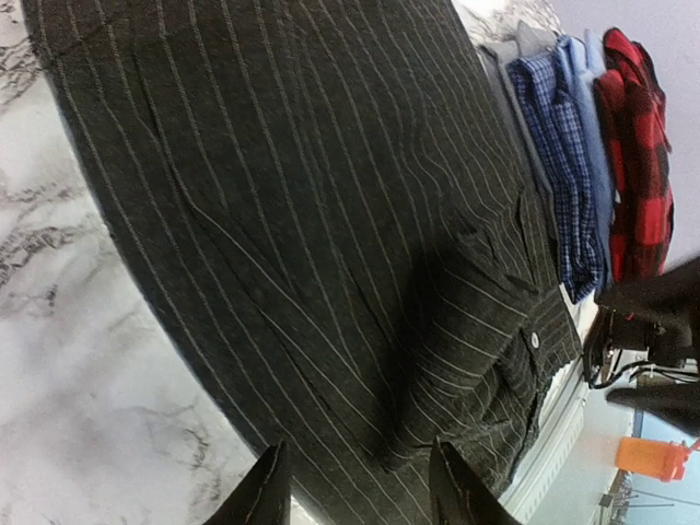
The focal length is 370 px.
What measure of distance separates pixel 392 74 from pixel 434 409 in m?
0.17

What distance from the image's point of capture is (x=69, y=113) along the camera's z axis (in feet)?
0.28

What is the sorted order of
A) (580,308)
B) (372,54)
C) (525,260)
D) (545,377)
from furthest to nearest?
(580,308) → (545,377) → (525,260) → (372,54)

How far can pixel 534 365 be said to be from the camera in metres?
0.25

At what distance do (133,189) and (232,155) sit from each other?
0.04 meters

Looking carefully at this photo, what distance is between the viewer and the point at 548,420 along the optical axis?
12.60 inches

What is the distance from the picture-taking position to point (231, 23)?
0.393 ft

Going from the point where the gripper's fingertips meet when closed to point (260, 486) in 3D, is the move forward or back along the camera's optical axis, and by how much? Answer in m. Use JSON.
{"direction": "back", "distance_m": 0.023}

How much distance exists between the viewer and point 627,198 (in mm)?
224

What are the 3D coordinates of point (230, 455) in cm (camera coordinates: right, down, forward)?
(-5.4, 7.9, 13.7)

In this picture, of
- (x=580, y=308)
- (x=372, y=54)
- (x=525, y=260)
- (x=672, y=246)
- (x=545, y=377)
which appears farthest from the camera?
(x=672, y=246)

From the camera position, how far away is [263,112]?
13.2 centimetres

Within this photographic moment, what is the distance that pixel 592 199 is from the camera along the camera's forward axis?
0.24 m

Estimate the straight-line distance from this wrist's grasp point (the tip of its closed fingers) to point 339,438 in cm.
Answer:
7.1

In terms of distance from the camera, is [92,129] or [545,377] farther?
[545,377]

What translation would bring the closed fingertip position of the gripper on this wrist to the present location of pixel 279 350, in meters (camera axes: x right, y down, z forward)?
(-0.032, -0.021, 0.049)

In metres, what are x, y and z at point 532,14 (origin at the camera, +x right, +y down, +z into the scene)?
(0.210, -0.306, 0.335)

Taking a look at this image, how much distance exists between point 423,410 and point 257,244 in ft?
0.36

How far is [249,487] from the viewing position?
0.07 m

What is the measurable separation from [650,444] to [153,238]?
2.987ft

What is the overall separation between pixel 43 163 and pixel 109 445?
10.7 centimetres

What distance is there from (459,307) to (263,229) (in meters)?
0.09

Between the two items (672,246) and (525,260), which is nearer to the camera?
(525,260)

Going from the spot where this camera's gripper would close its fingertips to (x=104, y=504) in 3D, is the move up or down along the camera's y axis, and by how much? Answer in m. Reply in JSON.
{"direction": "down", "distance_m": 0.040}

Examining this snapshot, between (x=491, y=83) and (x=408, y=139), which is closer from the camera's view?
(x=408, y=139)

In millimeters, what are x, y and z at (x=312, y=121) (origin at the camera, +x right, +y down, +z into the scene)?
(-19, -62, 146)

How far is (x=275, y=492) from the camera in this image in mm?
76
